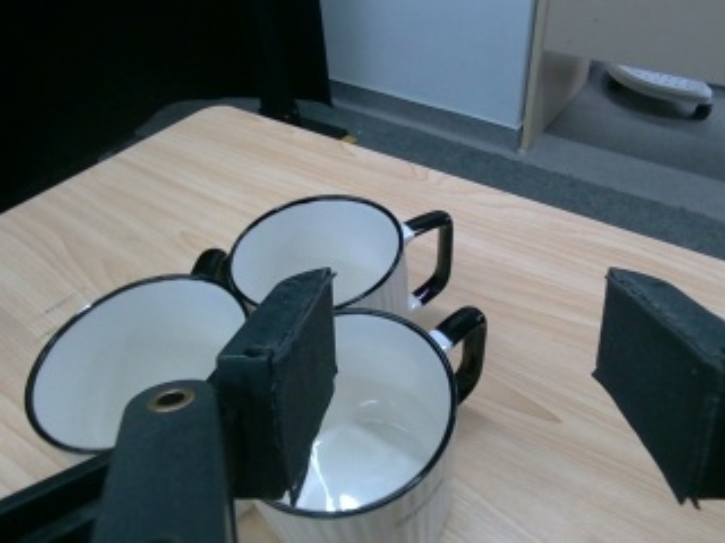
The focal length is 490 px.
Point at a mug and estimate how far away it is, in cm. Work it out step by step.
Pixel: (336, 231)
Opposite edges: (233, 245), (450, 259)
Apparent size = sqrt((450 - 233)^2 + (259 - 245)^2) = 217 px
Physical size: about 12.8 cm
Depth = focal length * physical size / apparent size = 490 * 12.8 / 217 = 28.9 cm
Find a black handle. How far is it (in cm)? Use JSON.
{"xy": [436, 220], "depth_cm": 28.3}
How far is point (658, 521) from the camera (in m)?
0.240
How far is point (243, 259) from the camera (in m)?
0.249
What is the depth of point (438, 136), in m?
1.665
